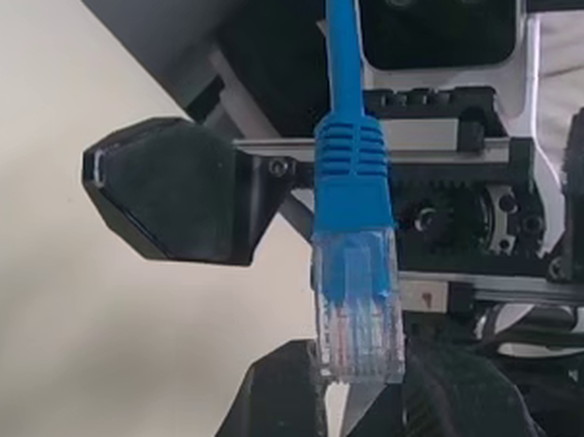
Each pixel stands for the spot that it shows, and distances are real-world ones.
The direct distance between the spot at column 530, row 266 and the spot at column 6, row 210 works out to 0.252 metres.
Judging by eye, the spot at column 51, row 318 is 0.319 metres from the camera.
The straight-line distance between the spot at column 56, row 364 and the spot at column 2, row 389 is 0.032 metres.
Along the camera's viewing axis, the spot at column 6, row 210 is 0.346 metres out.
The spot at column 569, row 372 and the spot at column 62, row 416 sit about 0.200 metres from each other.
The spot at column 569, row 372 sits 0.296 metres from the camera.
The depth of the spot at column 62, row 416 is 0.287 metres.
